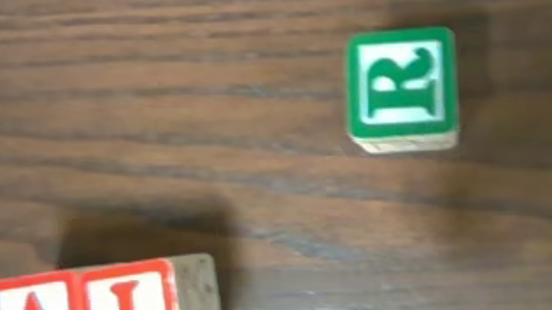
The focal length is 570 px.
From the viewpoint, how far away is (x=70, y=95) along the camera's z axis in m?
0.221

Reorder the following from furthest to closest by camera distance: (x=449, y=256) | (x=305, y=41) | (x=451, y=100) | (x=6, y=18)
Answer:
(x=6, y=18) > (x=305, y=41) > (x=449, y=256) > (x=451, y=100)

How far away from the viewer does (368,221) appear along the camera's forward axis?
184 mm

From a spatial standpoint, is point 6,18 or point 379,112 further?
point 6,18

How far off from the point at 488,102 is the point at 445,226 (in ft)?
0.140

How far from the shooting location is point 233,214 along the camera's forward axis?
197 millimetres

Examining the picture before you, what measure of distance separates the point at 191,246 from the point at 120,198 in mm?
31

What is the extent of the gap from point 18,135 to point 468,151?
16.1cm

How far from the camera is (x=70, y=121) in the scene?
22.0 centimetres

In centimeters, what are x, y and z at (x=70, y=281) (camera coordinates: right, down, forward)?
(-5.9, 3.7, 17.8)

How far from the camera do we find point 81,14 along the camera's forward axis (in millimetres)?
224

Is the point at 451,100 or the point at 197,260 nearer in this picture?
the point at 451,100

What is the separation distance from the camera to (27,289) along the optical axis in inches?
7.15

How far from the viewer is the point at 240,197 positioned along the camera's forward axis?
19.8 centimetres

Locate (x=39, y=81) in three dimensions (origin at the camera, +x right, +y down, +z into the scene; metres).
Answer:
(-0.084, -0.026, 0.226)

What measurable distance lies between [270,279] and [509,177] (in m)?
0.085

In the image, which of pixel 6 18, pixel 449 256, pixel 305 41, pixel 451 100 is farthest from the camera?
pixel 6 18

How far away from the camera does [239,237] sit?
0.196 m

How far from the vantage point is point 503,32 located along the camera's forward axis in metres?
0.178

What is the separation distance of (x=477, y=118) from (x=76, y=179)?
142 mm

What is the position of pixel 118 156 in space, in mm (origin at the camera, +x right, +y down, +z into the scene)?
(-54, 1, 213)

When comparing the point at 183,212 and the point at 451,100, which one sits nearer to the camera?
the point at 451,100

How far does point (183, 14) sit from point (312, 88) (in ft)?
0.179
